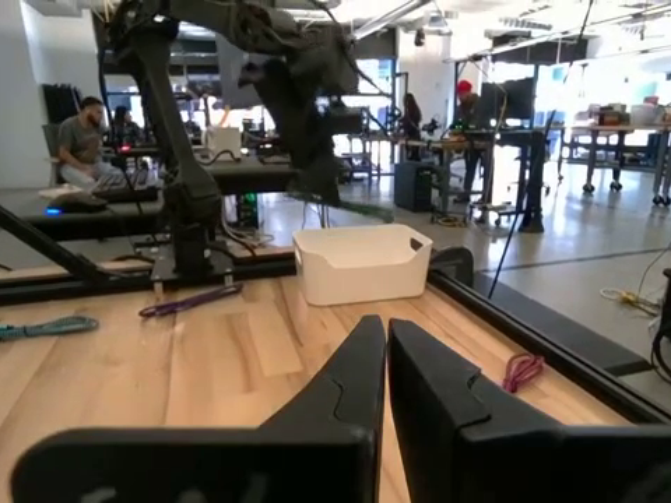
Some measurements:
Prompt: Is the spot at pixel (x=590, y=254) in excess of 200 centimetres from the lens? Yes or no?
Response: Yes.

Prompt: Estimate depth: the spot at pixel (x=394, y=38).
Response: About 522 centimetres.

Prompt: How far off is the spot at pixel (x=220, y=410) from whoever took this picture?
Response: About 42 centimetres.

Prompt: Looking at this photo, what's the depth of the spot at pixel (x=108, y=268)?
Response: About 73 centimetres.

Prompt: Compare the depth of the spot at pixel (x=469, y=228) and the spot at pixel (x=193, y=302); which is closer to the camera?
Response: The spot at pixel (x=193, y=302).

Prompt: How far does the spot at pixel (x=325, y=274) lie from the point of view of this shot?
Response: About 63 centimetres.

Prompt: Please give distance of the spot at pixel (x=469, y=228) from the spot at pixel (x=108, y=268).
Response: About 383 centimetres.

